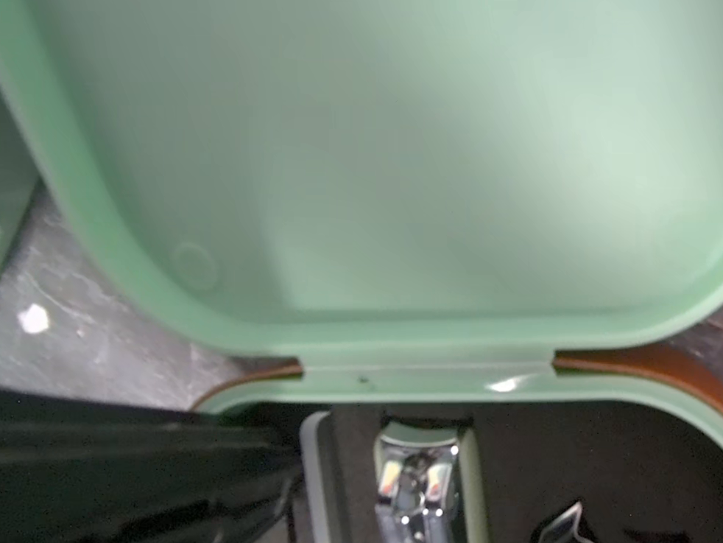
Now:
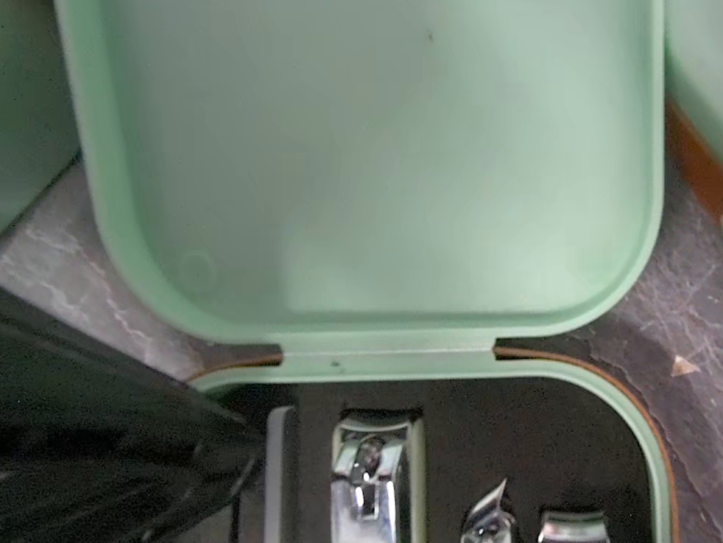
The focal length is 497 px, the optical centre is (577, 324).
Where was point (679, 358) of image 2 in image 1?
out of view
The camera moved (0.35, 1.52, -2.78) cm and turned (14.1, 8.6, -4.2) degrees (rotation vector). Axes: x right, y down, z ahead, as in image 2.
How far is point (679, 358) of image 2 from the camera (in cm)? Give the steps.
Same point in image 1: out of view, so can't triangulate
Depth ≈ 11.6 cm
